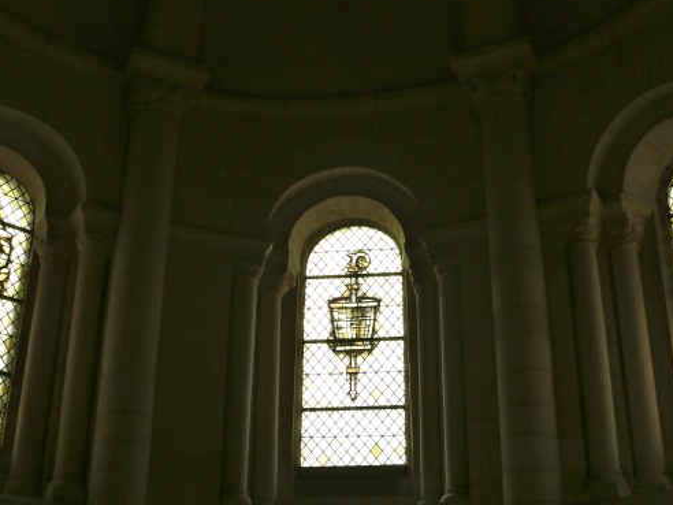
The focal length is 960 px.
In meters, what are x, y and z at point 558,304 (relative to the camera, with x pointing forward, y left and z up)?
(10.49, -2.45, -0.57)

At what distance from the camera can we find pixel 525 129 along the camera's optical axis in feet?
36.8

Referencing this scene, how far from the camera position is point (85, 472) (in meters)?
10.0

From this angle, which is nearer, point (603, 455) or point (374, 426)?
point (603, 455)

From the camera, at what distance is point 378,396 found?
458 inches

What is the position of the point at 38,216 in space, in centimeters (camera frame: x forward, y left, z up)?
(1145, 355, 42)

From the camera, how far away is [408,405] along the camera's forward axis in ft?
37.6

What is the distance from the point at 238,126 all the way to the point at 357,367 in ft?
11.4

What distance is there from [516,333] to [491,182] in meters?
1.88

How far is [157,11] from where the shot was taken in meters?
12.2

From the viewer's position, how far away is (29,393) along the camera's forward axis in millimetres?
10474

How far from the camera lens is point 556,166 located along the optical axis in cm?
1111

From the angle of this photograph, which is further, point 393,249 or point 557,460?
point 393,249

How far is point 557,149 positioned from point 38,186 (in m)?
6.17

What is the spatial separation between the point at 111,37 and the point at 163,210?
2652 mm

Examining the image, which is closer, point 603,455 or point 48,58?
point 603,455

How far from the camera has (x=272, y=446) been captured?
36.1ft

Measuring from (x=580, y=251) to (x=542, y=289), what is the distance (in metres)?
0.67

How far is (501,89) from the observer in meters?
11.4

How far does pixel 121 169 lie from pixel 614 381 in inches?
247

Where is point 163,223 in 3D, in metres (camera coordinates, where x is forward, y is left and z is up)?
(11.06, 2.00, 0.33)
